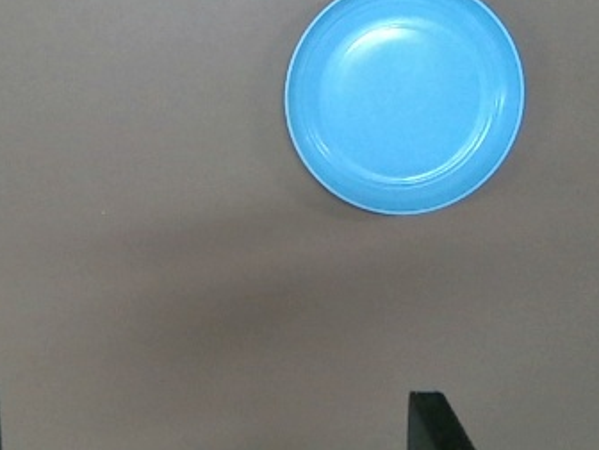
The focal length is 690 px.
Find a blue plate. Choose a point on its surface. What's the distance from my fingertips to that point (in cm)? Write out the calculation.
Where the fingertips would meet: at (206, 406), depth: about 16.4 cm
Blue plate: at (405, 93), depth: about 58.8 cm
Forward = object depth - fingertip depth = 58.8 - 16.4 = 42.4 cm
Right of the fingertips: about 14.3 cm
Down from the fingertips: about -10.6 cm
Straight-line distance = sqrt(forward^2 + right^2 + down^2) = sqrt(42.4^2 + 14.3^2 + (-10.6)^2) = 46.0 cm
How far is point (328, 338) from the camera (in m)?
0.63
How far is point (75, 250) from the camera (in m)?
0.62
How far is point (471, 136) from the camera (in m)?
0.59
